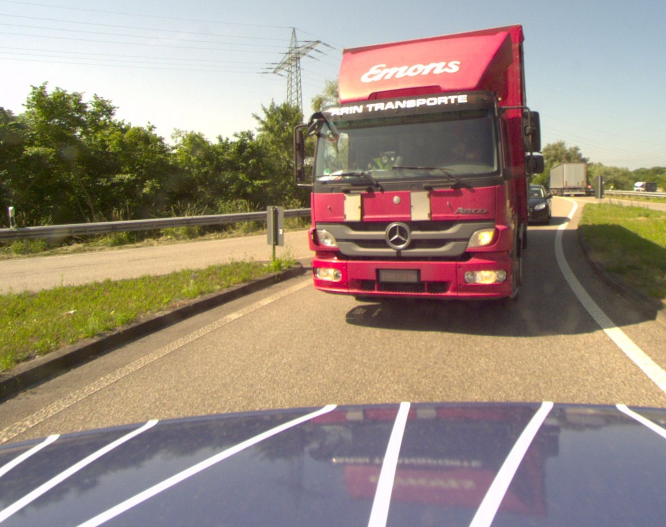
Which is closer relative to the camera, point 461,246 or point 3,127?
point 461,246

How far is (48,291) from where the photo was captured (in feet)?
29.0

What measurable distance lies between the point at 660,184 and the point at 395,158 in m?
42.5

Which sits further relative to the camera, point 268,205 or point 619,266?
point 268,205

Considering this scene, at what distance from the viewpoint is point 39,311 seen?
6790 millimetres

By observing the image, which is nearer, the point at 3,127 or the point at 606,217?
the point at 606,217

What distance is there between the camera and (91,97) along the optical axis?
1815 cm

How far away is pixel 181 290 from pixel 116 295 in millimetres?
1012

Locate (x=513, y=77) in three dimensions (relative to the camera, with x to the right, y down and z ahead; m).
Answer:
(2.32, -2.35, 4.78)

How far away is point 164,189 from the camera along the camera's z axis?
21.4m

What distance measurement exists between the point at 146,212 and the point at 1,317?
51.8ft

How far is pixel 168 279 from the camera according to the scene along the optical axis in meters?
9.13

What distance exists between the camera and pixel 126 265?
11184mm

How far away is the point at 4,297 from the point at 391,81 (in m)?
7.81

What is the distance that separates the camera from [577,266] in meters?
7.50

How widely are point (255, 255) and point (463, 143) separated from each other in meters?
7.61

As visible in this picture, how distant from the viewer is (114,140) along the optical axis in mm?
19900

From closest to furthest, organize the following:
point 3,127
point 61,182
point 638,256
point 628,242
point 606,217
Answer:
point 638,256, point 628,242, point 606,217, point 3,127, point 61,182

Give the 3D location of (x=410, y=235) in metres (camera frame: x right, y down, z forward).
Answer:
(0.80, -0.27, 4.11)

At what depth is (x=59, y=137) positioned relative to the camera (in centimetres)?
1848

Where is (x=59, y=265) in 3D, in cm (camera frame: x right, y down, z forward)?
(-653, -9, 1193)

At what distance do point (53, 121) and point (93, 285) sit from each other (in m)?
12.1

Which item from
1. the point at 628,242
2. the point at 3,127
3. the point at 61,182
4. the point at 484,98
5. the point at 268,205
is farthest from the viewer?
the point at 268,205
